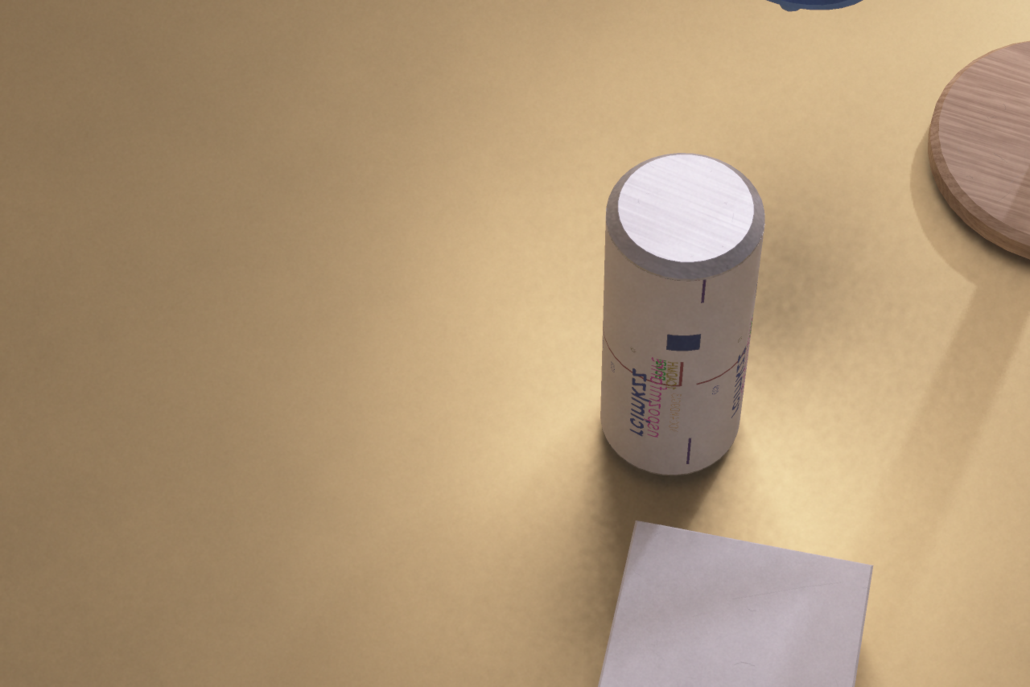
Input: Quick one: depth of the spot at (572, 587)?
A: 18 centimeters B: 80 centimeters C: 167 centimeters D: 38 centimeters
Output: B
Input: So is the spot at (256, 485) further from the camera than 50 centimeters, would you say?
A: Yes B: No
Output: A
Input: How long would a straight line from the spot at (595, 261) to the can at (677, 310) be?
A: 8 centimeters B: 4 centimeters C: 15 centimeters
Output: C
